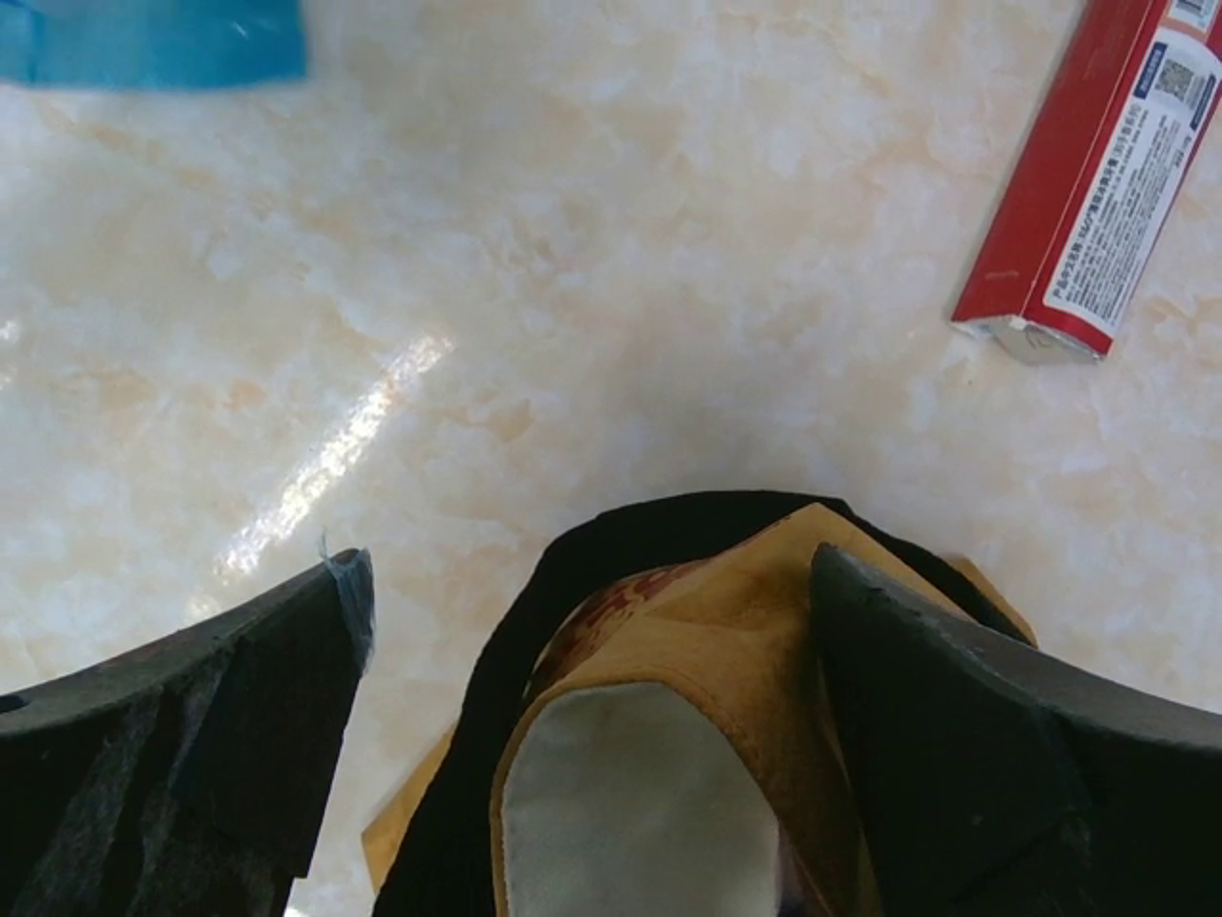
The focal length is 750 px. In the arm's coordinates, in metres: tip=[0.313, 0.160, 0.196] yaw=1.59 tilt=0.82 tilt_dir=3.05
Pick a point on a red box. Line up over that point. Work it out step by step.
Red box: at (1131, 104)
Going straight down, the gripper lands at: (549, 488)
Offset right in the image ≈ 0.228 m
Offset up in the image ≈ 0.157 m
Image right, in the arm's axes = (cos(yaw), sin(yaw)) = (cos(1.59), sin(1.59)) = (-0.019, 1.000)
Image up, in the arm's axes = (-sin(yaw), cos(yaw)) = (-1.000, -0.019)
Move = offset right * image right + offset up * image up = 0.228 * (-0.019, 1.000) + 0.157 * (-1.000, -0.019) = (-0.161, 0.225) m
New position = tip + move = (0.313, 0.160) + (-0.161, 0.225) = (0.152, 0.385) m
Distance to move = sqrt((-0.161)^2 + 0.225^2) = 0.277 m
Lined up already (within 0.02 m)? 0.277 >= 0.02, so no
